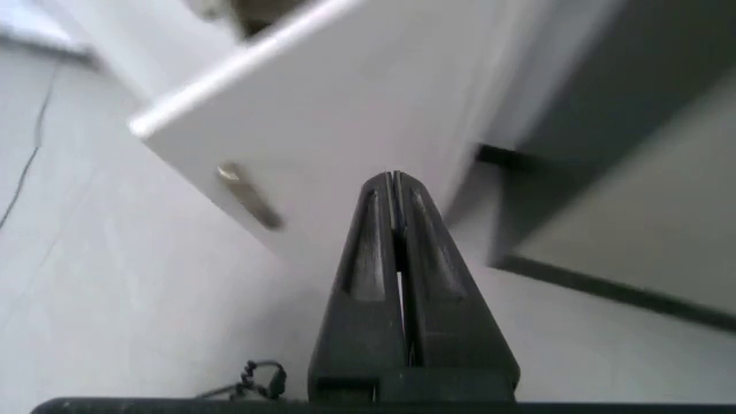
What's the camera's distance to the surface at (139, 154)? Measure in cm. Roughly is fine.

100

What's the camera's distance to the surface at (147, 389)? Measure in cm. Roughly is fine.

80

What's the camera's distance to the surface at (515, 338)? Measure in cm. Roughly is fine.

80

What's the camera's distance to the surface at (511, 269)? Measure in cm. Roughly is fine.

86

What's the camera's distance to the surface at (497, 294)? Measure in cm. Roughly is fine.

85

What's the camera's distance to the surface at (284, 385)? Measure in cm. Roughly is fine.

78

